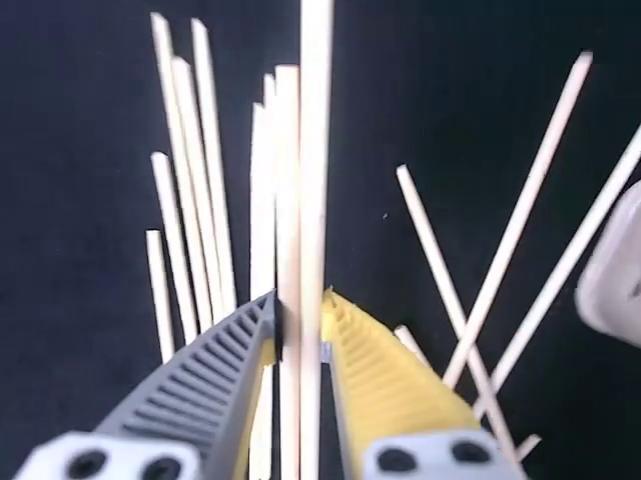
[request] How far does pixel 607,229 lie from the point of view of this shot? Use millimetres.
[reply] 201
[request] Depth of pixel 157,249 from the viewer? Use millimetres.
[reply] 215
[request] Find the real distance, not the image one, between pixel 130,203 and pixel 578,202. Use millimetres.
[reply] 201
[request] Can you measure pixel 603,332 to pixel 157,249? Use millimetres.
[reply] 211
